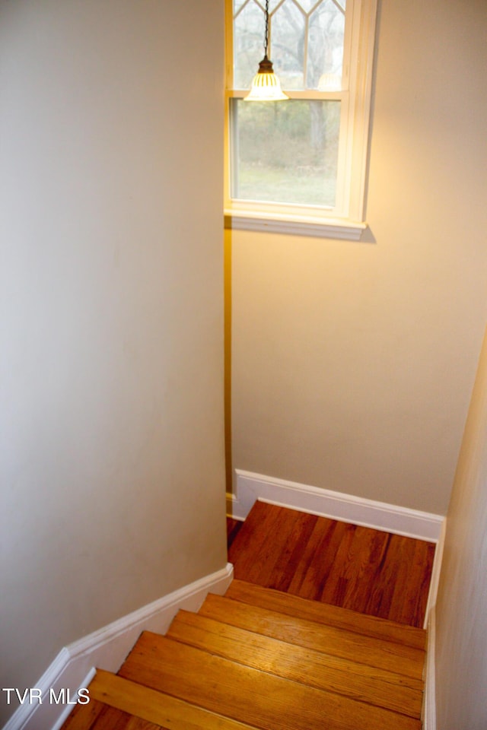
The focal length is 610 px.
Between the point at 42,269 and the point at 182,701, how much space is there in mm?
1477

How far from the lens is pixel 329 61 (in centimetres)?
270

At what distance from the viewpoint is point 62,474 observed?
1814 mm

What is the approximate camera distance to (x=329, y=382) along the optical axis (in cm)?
325

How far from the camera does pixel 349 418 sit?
3285 millimetres

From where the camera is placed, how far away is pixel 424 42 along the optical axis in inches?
97.2

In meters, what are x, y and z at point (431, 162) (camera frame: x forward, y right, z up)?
(2.61, 0.81, 0.87)

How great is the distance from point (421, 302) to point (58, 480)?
1869 millimetres

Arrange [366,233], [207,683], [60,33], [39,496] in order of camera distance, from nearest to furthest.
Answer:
1. [60,33]
2. [39,496]
3. [207,683]
4. [366,233]

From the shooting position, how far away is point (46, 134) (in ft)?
4.87

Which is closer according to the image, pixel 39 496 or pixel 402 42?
pixel 39 496

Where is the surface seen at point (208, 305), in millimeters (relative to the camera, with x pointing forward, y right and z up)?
(2361, -138, 233)

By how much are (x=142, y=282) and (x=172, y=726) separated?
1.42 metres

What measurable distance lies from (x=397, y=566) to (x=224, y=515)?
1036 millimetres

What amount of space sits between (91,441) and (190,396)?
57cm

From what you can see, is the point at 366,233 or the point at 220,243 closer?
the point at 220,243

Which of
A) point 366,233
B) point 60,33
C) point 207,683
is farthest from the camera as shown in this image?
point 366,233

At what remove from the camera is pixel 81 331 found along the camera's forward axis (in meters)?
1.74

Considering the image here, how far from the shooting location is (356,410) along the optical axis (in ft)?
10.6

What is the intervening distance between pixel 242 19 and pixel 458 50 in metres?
1.00

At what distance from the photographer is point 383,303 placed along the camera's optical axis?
116 inches

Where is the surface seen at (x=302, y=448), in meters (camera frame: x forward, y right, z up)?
(3.50, 0.34, -0.48)

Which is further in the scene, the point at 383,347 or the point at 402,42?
the point at 383,347
